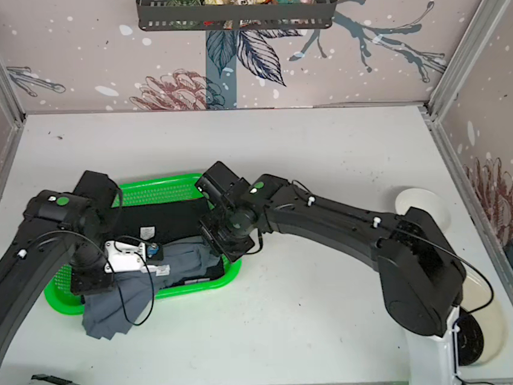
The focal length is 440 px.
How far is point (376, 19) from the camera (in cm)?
110.1
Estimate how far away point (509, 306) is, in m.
0.885
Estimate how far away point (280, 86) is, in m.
1.244
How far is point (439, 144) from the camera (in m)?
1.198
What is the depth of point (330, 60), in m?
1.196
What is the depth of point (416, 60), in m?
1.194
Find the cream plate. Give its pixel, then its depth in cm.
(493, 323), 86.6 cm
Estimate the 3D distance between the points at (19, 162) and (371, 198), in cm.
88.8
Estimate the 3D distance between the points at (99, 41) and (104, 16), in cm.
7.5
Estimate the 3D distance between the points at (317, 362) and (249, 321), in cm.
14.3
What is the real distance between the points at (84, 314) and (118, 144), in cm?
55.0
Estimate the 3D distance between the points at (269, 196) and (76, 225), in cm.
27.6
